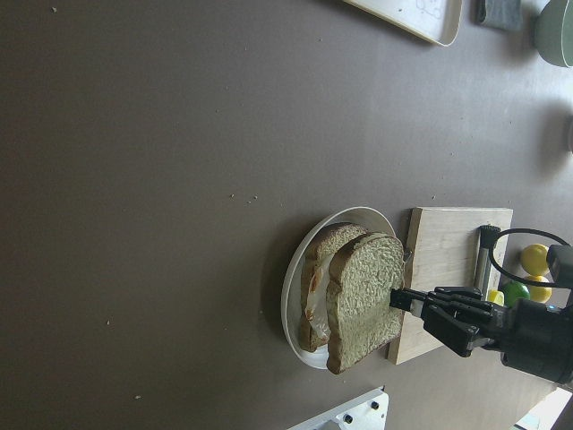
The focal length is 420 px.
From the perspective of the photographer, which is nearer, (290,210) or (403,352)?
(290,210)

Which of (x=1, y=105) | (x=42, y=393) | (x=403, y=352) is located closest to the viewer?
(x=1, y=105)

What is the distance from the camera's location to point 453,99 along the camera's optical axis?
2.036ft

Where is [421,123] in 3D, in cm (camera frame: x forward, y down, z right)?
(57.6, -13.0, 18.6)

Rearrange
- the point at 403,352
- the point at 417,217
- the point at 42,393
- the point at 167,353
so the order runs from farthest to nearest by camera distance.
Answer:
1. the point at 403,352
2. the point at 417,217
3. the point at 167,353
4. the point at 42,393

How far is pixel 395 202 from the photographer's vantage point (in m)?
0.57

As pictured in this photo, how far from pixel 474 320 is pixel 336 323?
0.15m

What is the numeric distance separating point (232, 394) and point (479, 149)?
1.816 ft

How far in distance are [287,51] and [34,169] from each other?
24.8cm

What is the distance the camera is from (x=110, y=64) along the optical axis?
0.998 ft

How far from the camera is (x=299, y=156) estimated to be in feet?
1.45

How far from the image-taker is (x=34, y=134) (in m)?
0.28

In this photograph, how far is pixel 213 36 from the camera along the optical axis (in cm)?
35.2

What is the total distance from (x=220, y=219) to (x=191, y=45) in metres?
0.15

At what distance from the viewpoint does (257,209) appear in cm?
41.7

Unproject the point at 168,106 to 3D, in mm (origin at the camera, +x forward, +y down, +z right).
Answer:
(339, -90, -96)

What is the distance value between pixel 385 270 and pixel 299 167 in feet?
0.50

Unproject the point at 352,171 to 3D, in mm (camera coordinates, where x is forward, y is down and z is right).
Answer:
(501, -55, 79)

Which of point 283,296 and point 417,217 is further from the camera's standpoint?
point 417,217

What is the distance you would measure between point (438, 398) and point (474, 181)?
411 millimetres

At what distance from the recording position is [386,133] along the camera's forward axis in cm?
53.0

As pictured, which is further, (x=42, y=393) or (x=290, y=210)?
(x=290, y=210)

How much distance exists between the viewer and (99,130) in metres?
0.31
